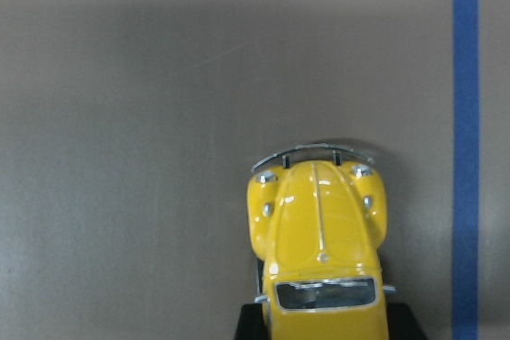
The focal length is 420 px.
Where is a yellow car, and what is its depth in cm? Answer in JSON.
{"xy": [316, 207], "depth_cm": 13.8}
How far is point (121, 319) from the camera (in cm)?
16.4
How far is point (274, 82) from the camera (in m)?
0.16
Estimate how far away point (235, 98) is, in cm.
16.3
